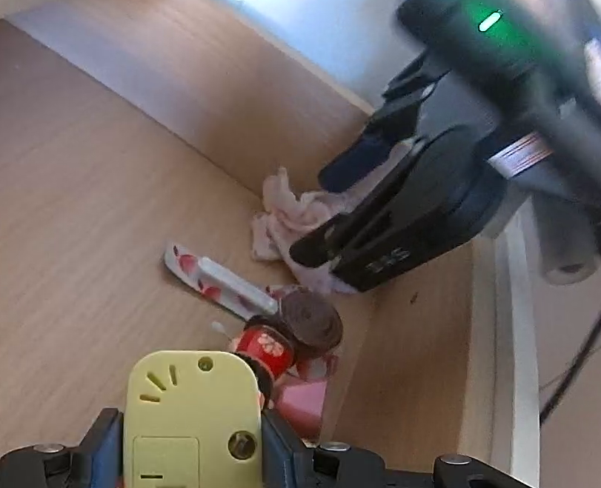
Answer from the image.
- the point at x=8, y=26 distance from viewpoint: 385 millimetres
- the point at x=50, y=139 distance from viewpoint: 323 millimetres
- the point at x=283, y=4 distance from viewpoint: 353 millimetres
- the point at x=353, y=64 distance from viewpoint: 360 millimetres
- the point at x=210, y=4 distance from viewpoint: 342 millimetres
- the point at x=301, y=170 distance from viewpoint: 395 millimetres
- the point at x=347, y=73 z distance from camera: 364 millimetres
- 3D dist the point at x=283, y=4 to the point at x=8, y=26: 222 millimetres
